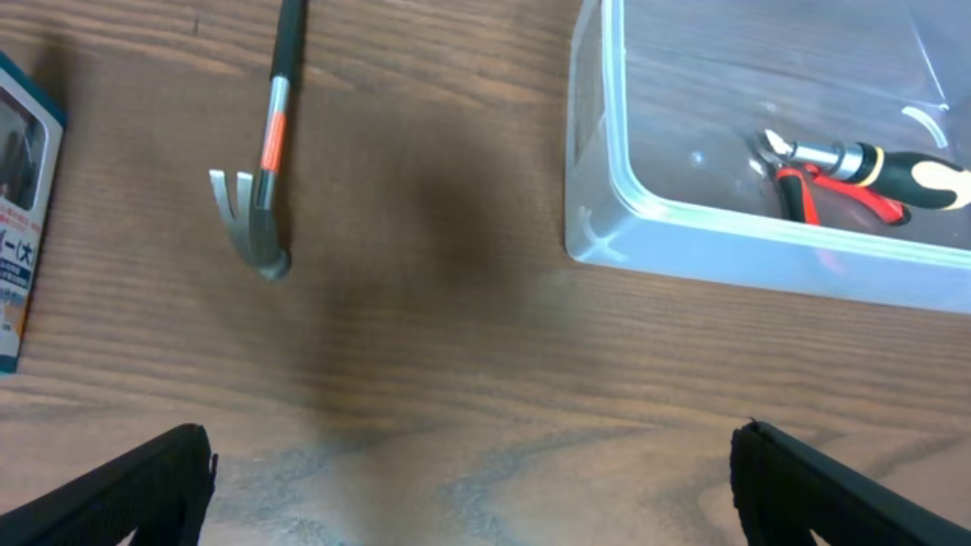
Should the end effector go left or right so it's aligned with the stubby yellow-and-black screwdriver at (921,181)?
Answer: Right
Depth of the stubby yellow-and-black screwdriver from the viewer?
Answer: 28.7 cm
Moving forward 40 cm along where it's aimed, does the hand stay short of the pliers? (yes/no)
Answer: No
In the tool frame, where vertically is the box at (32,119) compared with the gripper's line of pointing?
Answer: Up 3.7 cm
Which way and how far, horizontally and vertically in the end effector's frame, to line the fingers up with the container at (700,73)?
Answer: Right 14.4 cm, up 4.8 cm
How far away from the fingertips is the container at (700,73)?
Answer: 32.6 cm
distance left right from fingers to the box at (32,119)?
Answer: Left 21.3 cm
